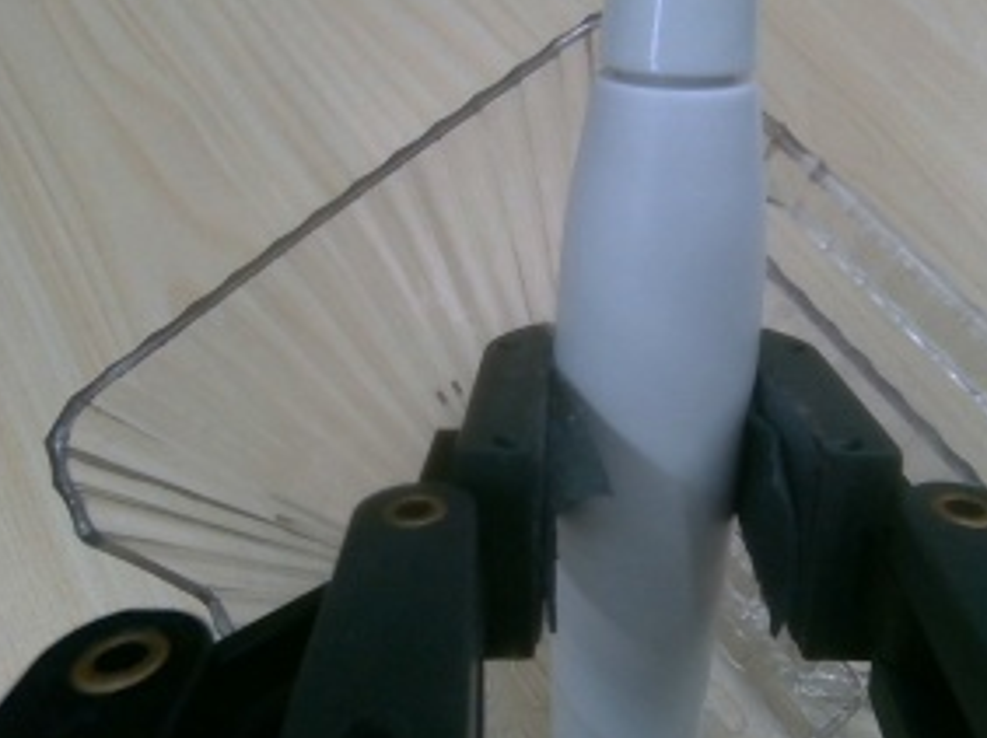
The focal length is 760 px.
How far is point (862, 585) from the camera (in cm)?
7.6
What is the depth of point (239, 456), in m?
0.194
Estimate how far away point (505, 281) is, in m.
0.211
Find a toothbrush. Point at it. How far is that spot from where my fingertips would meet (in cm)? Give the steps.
Where the fingertips would meet: pixel (632, 394), depth: about 11.2 cm
Toothbrush: pixel (663, 229), depth: about 8.2 cm
Forward = object depth - fingertip depth = 8.2 - 11.2 = -3.0 cm
Right of the fingertips: about 0.1 cm
Down from the fingertips: about -2.0 cm
Distance = sqrt(forward^2 + right^2 + down^2) = sqrt((-3.0)^2 + 0.1^2 + (-2.0)^2) = 3.6 cm
